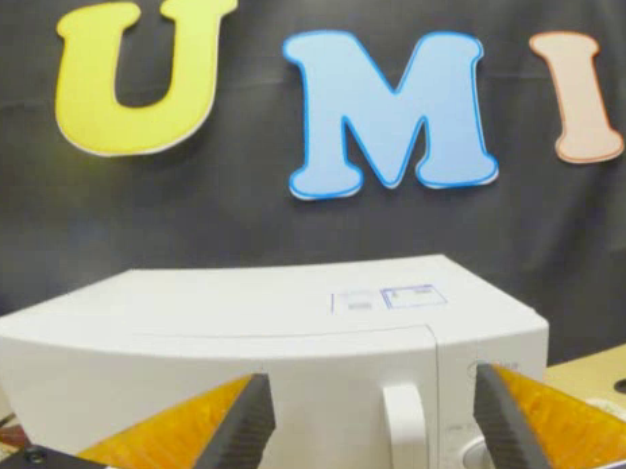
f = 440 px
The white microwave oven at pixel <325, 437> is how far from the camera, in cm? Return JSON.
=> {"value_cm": 26.2}
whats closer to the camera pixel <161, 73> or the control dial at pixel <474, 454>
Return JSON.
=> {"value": "control dial at pixel <474, 454>"}
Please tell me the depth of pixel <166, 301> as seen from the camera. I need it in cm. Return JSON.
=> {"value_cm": 39.6}
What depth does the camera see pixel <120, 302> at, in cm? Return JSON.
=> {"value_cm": 39.5}
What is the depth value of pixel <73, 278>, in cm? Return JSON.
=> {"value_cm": 64.6}
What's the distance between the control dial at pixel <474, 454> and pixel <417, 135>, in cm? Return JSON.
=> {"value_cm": 56.8}
